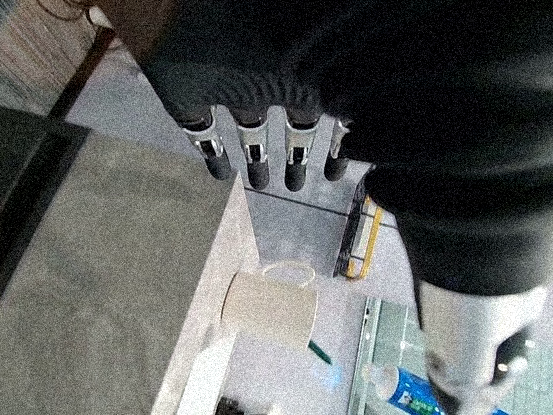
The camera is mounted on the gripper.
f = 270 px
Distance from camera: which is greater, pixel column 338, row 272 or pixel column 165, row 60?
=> Pixel column 338, row 272
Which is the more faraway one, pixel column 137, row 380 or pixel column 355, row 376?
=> Pixel column 355, row 376
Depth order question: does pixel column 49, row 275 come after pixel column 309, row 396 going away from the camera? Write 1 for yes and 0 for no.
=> 0
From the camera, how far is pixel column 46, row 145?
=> Around 0.264 metres
